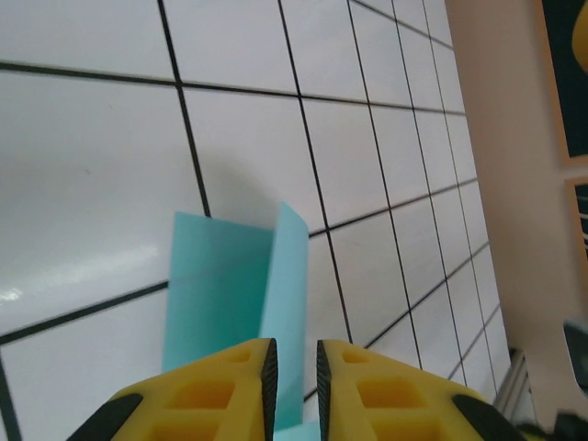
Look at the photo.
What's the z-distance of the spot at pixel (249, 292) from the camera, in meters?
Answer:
approximately 0.211 meters
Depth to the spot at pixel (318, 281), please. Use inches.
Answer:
approximately 10.1 inches
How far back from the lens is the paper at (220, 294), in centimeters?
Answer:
approximately 19.7 centimeters
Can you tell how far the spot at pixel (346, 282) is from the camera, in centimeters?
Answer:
approximately 28.1 centimeters
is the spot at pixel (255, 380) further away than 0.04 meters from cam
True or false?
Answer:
true
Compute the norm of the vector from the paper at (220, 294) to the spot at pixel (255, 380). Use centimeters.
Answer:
approximately 13.2 centimeters
